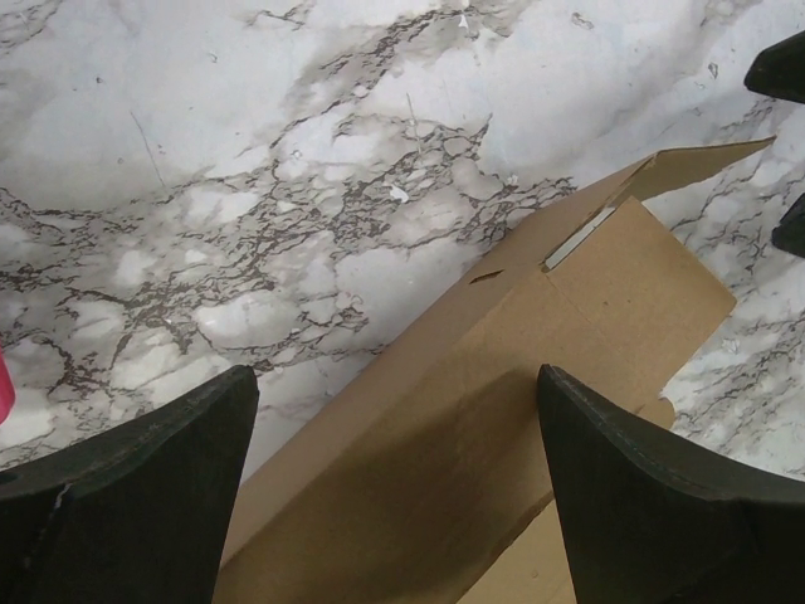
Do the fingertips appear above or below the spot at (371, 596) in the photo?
above

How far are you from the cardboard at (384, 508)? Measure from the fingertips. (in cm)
3.4 centimeters

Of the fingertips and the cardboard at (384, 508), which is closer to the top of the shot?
the fingertips

